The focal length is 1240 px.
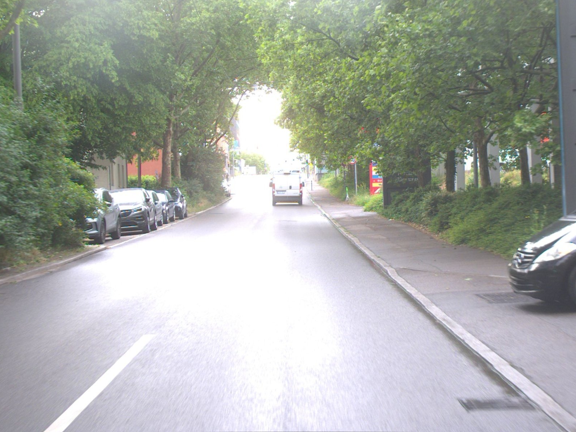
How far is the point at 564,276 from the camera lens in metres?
14.0

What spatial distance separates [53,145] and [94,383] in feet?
44.8

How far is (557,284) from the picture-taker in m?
14.4

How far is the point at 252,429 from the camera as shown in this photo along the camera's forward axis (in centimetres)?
802

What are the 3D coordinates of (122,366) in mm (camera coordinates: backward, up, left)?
(-10879, -1312, 1450)

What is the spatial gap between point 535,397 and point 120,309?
8.18 metres

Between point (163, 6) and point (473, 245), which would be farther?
point (163, 6)

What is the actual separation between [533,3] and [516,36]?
851 millimetres

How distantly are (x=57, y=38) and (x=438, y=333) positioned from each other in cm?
4778

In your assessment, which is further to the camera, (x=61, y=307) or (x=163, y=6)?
(x=163, y=6)

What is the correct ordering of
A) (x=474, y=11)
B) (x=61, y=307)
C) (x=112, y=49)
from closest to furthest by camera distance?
(x=61, y=307)
(x=474, y=11)
(x=112, y=49)

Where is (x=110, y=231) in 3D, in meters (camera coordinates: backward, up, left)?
(-36.49, -0.44, 5.22)

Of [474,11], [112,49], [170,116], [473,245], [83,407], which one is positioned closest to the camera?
[83,407]

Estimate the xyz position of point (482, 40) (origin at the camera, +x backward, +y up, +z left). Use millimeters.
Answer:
(-24756, 3497, -3906)

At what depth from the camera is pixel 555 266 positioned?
46.1 ft

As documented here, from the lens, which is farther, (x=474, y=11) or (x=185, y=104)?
(x=185, y=104)

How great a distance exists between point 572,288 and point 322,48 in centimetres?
3113

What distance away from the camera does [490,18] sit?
22595mm

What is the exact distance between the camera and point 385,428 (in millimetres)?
8082

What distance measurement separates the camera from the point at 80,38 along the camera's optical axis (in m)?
56.3

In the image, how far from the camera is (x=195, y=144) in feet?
245

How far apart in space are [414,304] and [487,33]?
10.2 meters

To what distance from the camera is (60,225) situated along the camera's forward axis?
27759mm
